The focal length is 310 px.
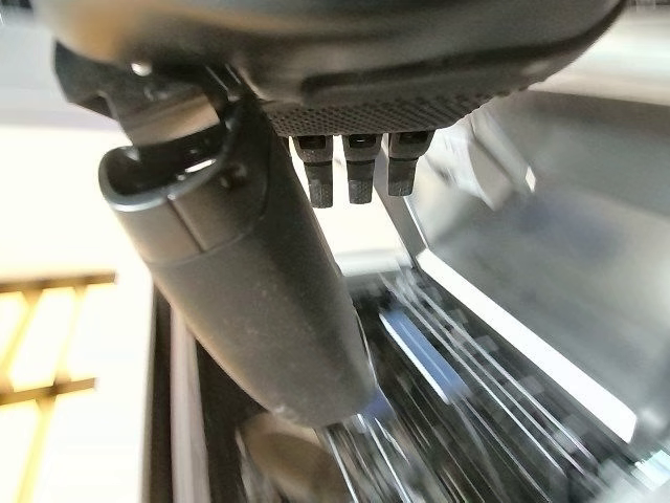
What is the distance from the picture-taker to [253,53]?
44mm

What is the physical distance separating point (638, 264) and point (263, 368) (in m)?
0.257

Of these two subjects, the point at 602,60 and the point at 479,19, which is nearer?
the point at 479,19

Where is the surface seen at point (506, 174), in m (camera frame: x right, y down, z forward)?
(0.127, -0.065, 0.235)

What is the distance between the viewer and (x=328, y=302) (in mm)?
70

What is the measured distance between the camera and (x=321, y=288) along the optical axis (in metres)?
0.068

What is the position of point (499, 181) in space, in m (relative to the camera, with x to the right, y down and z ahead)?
(0.127, -0.062, 0.245)

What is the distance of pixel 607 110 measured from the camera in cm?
15.3

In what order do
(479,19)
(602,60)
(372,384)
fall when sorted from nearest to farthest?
(479,19), (372,384), (602,60)

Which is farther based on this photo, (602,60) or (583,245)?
(583,245)

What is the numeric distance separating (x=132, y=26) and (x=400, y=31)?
3.4cm

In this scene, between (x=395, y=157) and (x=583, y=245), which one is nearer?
(x=395, y=157)

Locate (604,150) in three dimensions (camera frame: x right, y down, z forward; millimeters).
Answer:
(144, -60, 169)

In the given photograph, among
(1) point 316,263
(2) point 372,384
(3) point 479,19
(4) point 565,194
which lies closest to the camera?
(3) point 479,19

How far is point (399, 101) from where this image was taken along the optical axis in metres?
0.062

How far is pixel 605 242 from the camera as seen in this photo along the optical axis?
0.215 m

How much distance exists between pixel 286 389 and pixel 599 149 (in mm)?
203

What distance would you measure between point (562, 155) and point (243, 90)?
211 mm

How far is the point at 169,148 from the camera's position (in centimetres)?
4.9

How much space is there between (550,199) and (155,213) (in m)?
0.251

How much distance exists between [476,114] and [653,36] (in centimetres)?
9.8

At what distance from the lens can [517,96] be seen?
0.185m

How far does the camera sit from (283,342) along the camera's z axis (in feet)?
0.223
